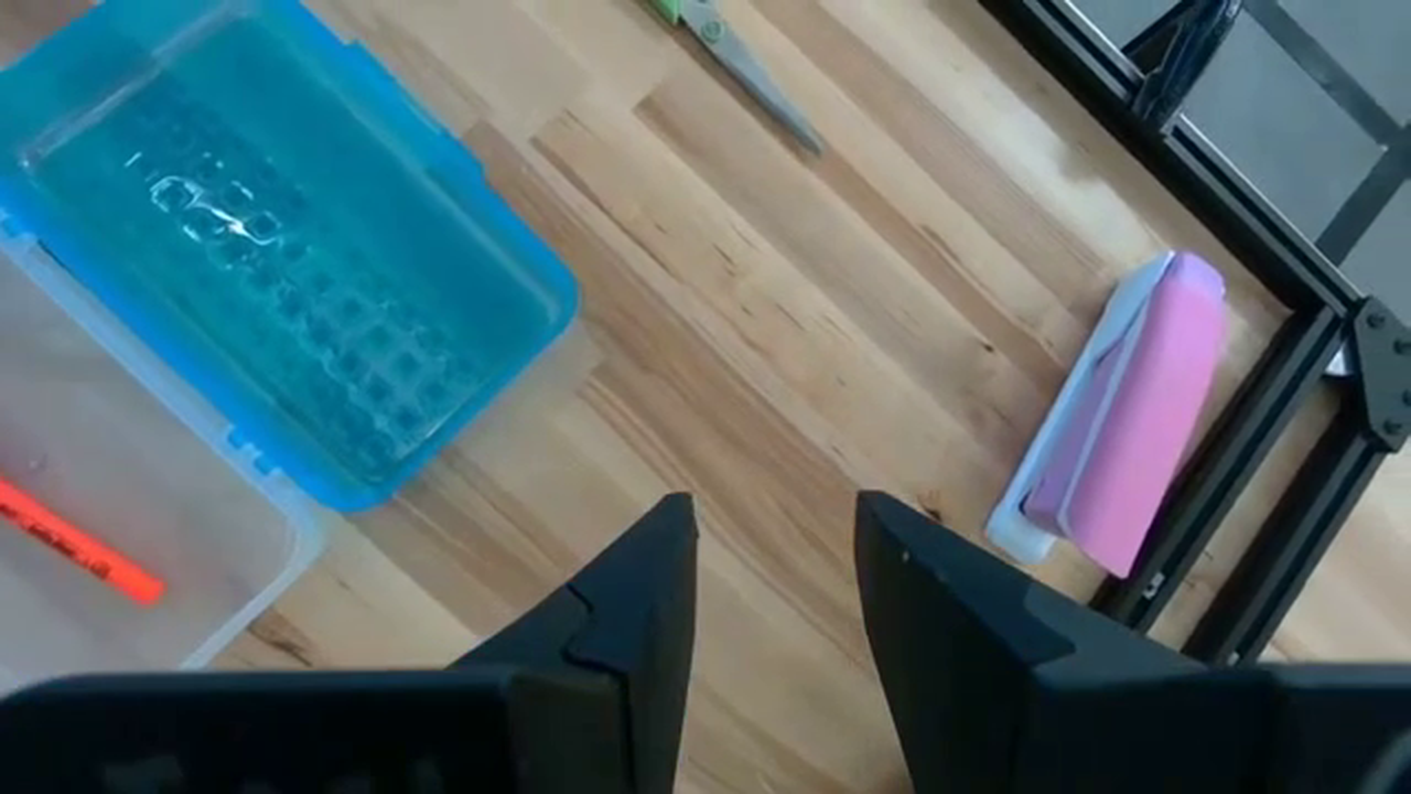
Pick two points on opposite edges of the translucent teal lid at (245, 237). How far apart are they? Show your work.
Physical size ≈ 15.1 cm
Edge pixels: (143, 339), (399, 86)
Apparent size = sqrt((399 - 143)^2 + (339 - 86)^2) = 360 px
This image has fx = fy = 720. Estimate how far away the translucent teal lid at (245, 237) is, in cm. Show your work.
Depth = focal length * physical size / apparent size = 720 * 15.1 / 360 = 30.2 cm
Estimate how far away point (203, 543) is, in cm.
29.1
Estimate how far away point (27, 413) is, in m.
0.28
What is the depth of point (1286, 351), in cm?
39.4
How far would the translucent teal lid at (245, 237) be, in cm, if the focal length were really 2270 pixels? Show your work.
Depth = focal length * physical size / apparent size = 2270 * 15.1 / 360 = 95.2 cm
